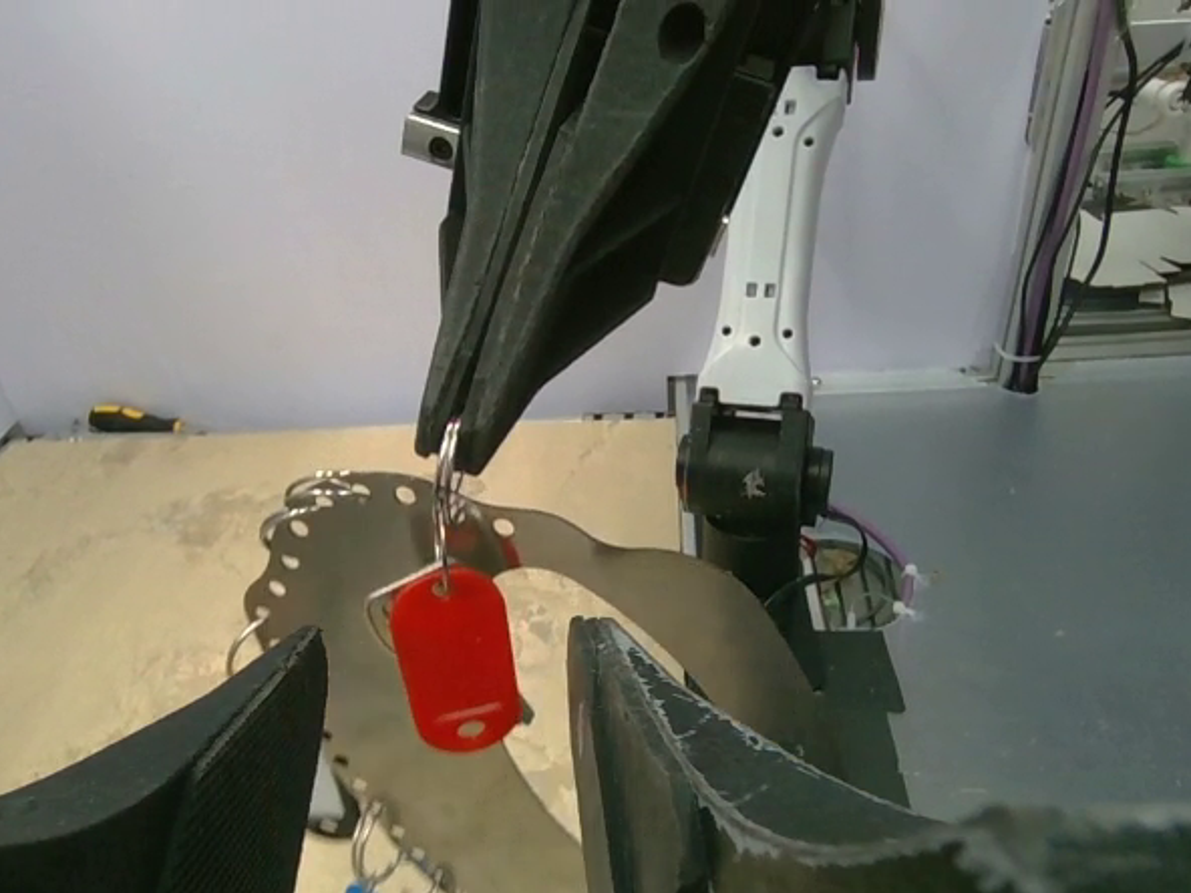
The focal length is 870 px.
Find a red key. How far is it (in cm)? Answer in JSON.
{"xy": [451, 642], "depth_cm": 16.4}
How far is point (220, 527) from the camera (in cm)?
75.1
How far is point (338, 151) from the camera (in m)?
0.76
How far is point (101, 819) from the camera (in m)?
0.07
